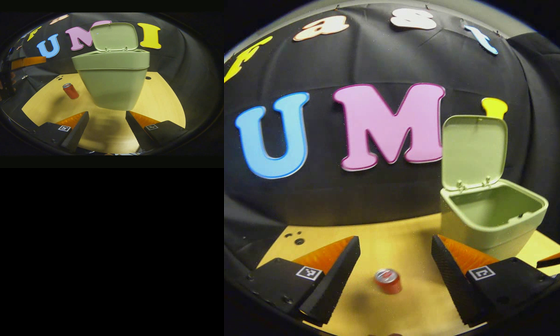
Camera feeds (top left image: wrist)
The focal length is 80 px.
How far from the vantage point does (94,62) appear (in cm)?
17.1

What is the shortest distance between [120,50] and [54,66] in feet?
2.42

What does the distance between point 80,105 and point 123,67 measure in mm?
335

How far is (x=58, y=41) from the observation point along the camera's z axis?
0.40 meters

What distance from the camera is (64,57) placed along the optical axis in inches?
22.08

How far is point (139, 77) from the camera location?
0.18 m

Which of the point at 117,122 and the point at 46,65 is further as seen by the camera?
the point at 46,65

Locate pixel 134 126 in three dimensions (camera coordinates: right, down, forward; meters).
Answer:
(0.040, 0.082, 0.102)

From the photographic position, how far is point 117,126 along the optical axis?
252mm

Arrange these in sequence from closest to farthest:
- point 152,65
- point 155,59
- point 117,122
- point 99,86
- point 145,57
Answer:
point 145,57 → point 99,86 → point 117,122 → point 155,59 → point 152,65

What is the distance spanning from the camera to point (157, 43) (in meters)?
0.39

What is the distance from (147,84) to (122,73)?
1.267 ft

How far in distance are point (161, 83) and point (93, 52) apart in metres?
0.54

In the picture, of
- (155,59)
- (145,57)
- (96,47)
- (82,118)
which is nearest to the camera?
(82,118)

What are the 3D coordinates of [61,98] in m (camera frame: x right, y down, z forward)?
(-0.362, 0.114, 0.430)

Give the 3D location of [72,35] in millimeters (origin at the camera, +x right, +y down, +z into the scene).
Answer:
(-292, -428, 383)

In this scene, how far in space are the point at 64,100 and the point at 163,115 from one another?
1.926 feet

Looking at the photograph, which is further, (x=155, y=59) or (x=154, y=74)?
(x=154, y=74)

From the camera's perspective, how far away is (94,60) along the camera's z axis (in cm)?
16.7

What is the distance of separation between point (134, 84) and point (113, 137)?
0.759 ft

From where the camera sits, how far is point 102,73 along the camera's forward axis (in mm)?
193

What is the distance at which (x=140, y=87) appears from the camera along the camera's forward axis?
22.2 centimetres

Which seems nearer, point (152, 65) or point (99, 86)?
point (99, 86)
